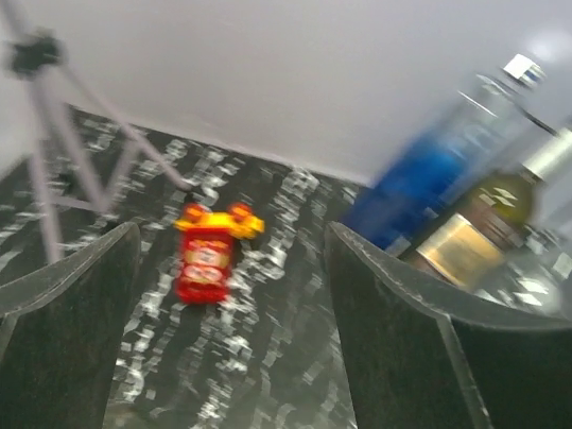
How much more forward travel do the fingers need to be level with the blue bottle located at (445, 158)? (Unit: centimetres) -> 24.5 centimetres
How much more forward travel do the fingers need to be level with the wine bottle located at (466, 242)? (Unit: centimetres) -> 14.9 centimetres
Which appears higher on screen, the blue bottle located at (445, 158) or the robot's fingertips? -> the blue bottle located at (445, 158)
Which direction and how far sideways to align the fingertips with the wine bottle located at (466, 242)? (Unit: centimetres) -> 24.4 centimetres right
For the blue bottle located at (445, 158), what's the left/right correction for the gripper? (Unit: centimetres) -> 24.2 centimetres right
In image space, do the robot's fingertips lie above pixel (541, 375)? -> yes
